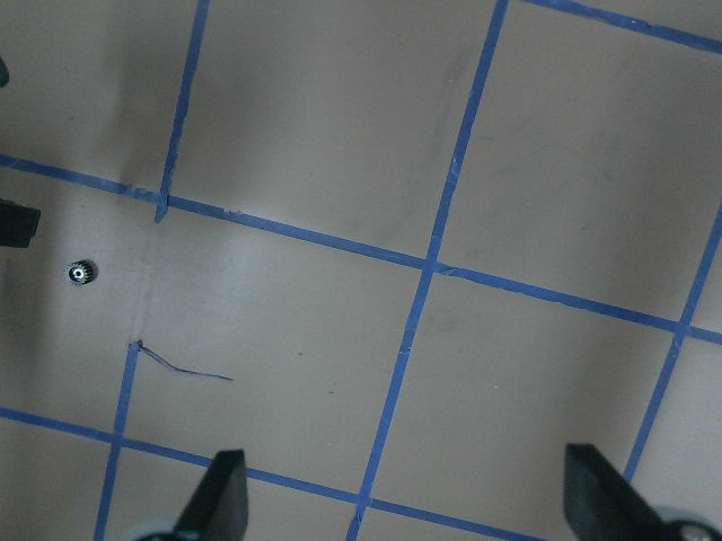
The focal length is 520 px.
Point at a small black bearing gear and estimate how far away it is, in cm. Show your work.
Location: (81, 271)
Edges: (68, 272), (96, 272)
Apparent size = 96 - 68 = 28 px
Physical size ≈ 2.4 cm
Depth = focal length × physical size / apparent size = 520 × 2.4 / 28 = 44.6 cm
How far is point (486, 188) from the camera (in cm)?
46.0
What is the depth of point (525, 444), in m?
0.498
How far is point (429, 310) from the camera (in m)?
0.479
